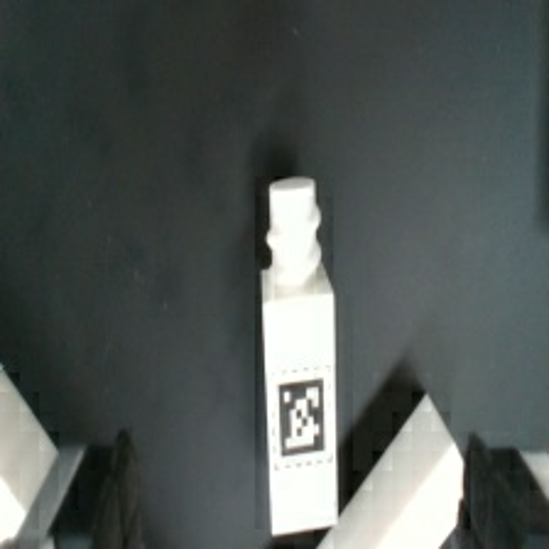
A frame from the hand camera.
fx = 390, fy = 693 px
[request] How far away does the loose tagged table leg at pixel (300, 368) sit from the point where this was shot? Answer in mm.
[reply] The loose tagged table leg at pixel (300, 368) sits about 165 millimetres away.
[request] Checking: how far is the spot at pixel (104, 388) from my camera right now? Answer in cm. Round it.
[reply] Close to 19 centimetres.
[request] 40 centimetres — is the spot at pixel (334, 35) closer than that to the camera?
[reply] yes
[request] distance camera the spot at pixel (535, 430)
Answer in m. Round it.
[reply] Approximately 0.21 metres.
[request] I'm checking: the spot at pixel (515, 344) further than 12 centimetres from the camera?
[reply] yes
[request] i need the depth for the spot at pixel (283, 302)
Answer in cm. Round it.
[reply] I'd say 16 centimetres.
